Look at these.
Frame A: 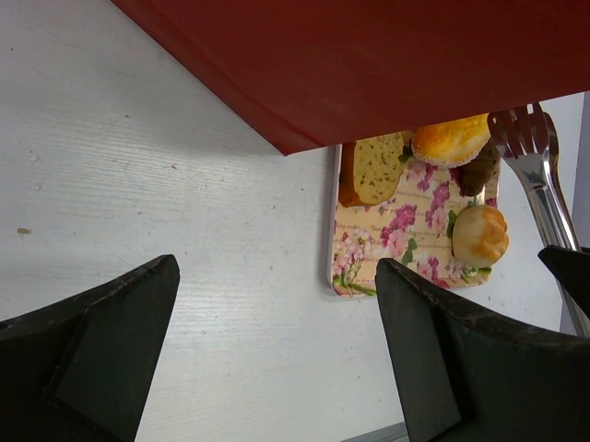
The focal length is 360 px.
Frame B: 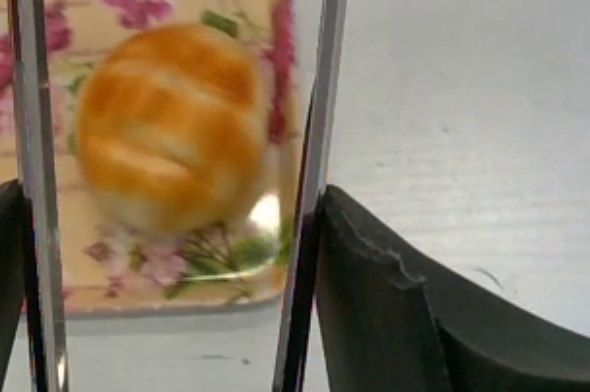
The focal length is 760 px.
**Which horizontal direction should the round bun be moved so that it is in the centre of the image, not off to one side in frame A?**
left

